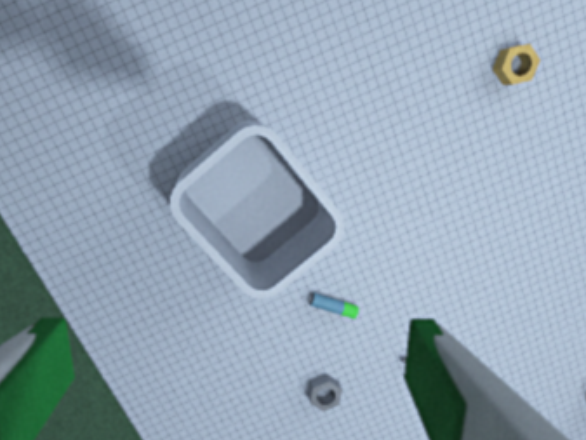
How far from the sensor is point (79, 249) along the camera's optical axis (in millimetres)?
447

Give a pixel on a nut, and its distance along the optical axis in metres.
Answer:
[327, 399], 0.520 metres

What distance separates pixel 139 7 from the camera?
40.6cm

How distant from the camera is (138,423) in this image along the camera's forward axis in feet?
1.65

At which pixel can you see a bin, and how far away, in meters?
(256, 209), 0.461 meters

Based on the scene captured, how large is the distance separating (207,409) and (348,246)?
23.2 cm

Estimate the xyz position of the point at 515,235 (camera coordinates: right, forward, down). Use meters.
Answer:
(0.231, 0.512, 0.017)

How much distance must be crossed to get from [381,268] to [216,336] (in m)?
0.18

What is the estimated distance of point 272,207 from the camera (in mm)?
463

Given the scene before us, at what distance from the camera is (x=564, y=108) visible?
48.5 centimetres

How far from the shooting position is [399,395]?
541 millimetres

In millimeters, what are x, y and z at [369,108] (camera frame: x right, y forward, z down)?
(71, 456, -103)

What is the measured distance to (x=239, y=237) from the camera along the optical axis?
18.30 inches

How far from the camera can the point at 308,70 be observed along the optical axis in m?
0.44

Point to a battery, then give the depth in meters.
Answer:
(332, 305), 0.486 meters
